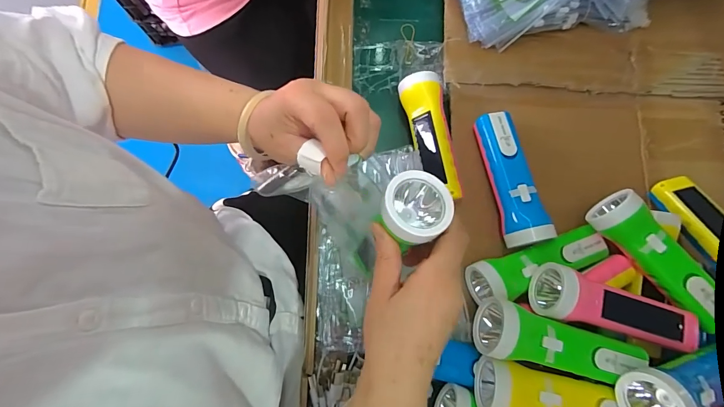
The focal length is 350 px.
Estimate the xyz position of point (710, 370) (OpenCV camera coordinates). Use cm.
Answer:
(32.6, 15.6, 33.0)

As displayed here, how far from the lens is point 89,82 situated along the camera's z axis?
1.003 ft

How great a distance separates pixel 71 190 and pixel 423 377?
0.265 metres

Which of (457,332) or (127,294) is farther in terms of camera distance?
(457,332)

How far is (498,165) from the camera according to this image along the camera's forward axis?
411 millimetres

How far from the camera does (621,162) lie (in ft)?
1.497

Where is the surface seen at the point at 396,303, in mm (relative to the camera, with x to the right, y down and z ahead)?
(26, 74, 260)

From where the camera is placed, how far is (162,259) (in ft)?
0.838

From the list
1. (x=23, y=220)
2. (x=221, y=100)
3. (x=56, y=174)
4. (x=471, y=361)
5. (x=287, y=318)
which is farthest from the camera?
(x=287, y=318)

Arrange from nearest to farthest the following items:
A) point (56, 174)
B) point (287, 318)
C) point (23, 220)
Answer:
point (23, 220)
point (56, 174)
point (287, 318)

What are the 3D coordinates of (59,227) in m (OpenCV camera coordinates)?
(-0.175, 0.014, 0.204)

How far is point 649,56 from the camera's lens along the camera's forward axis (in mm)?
479

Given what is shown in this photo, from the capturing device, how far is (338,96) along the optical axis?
259 millimetres

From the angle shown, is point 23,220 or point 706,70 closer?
point 23,220

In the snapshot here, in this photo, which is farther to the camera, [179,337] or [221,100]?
[221,100]

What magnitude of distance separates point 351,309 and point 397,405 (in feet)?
0.592

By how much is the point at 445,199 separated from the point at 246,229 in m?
0.304

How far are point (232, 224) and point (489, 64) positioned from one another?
407 millimetres

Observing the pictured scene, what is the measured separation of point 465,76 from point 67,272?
0.457 m

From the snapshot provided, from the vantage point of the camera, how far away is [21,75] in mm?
249

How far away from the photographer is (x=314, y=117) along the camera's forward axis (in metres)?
0.246

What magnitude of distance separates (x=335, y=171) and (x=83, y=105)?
0.230 metres

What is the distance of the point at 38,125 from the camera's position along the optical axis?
233mm
